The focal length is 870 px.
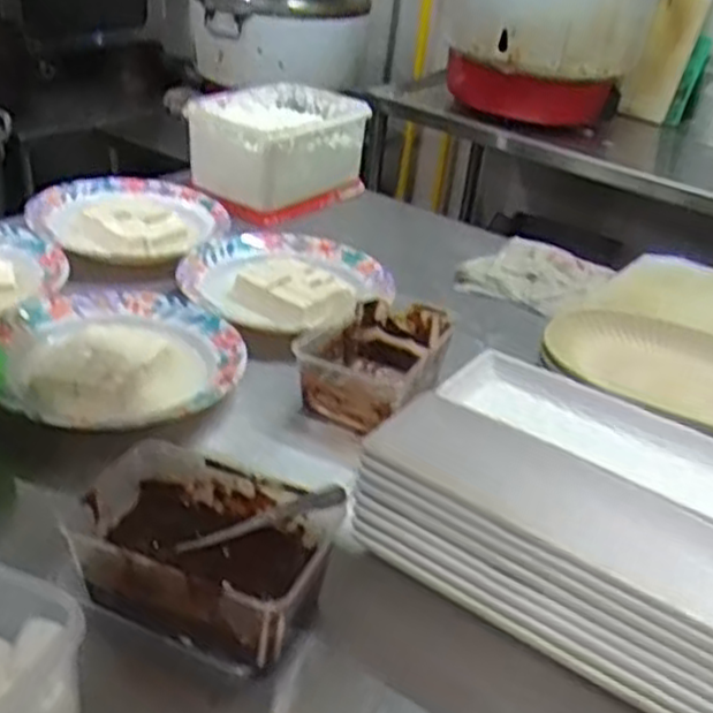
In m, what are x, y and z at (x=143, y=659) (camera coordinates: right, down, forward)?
(-0.143, 0.203, 0.585)

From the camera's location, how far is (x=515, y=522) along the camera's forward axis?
0.575 m

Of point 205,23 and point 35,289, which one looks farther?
point 205,23

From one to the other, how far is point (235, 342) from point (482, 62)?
136.3 centimetres

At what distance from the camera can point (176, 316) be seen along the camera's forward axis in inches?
37.43

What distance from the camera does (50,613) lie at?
1.505 feet

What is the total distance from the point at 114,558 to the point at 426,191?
2481 mm

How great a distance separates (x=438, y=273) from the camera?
4.476 feet

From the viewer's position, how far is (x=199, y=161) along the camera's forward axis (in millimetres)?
1312

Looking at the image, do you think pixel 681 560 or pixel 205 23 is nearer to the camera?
pixel 681 560

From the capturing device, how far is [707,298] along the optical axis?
1.119m

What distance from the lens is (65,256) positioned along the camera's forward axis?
3.392ft

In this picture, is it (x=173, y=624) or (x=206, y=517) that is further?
(x=206, y=517)

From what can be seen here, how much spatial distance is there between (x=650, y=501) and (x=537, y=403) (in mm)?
147

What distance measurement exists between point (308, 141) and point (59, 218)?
0.365 metres

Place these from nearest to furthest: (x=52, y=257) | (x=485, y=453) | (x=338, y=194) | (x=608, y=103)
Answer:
1. (x=485, y=453)
2. (x=52, y=257)
3. (x=338, y=194)
4. (x=608, y=103)

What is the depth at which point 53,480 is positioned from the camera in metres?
0.715

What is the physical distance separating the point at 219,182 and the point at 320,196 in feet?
0.517

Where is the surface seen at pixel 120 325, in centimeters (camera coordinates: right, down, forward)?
(-24.4, -3.2, 90.6)

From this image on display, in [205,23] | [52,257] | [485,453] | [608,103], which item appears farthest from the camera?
[205,23]

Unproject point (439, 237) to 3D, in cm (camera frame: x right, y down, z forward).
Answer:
(13.1, -18.8, 138.4)

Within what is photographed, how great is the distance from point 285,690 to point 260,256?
63.1cm

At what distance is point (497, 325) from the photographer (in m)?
1.068
